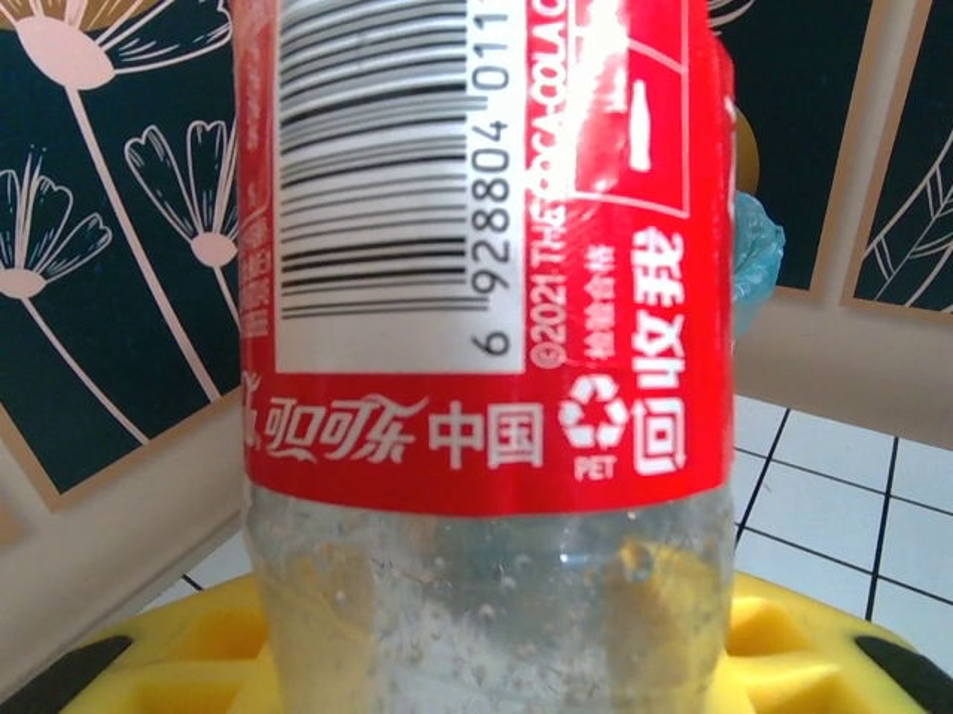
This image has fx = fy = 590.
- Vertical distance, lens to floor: 0.416 m
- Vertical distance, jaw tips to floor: 0.337 m
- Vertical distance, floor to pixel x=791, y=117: 0.285 m
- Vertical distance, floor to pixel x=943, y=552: 0.000 m
